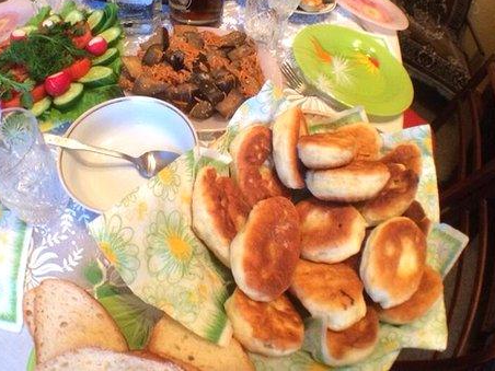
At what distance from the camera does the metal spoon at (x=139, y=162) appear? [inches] Approx. 30.4 inches.
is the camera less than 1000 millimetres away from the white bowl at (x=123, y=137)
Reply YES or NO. YES.
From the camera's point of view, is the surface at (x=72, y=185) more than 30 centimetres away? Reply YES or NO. YES.
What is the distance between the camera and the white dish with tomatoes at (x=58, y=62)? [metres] Approx. 0.860 metres.
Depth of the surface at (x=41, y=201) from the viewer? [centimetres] Approx. 73.7 centimetres.
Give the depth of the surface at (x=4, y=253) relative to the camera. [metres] Approx. 0.708 metres.
